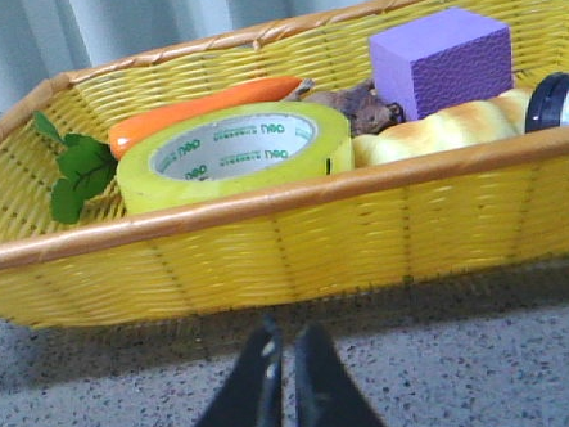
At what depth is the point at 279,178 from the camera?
25.5 centimetres

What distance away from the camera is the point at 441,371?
0.220 m

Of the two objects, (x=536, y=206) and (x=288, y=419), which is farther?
(x=536, y=206)

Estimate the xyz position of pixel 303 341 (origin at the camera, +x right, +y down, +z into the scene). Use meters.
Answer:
(0.003, 0.021, 0.105)

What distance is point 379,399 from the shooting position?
0.214 metres

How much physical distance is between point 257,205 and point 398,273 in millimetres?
74

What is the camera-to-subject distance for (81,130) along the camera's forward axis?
43.4 cm

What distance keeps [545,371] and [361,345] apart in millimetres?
64

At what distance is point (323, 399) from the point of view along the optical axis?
0.085 metres

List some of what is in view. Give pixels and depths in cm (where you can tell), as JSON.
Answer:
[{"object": "purple block", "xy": [438, 58], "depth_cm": 34.0}, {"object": "tape", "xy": [233, 152], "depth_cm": 34.2}, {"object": "orange carrot", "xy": [201, 108]}, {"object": "yellow basket", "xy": [288, 241], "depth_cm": 23.0}]

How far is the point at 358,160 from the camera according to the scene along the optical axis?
1.038 feet

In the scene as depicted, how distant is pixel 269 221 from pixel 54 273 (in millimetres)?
85

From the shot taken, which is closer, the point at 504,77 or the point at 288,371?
the point at 288,371

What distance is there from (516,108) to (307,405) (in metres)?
0.261

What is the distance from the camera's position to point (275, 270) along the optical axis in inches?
9.65

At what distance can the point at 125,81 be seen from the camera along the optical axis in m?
0.465

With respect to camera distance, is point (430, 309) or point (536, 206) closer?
point (536, 206)

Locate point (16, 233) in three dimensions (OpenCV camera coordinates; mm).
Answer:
(-137, 10, 323)
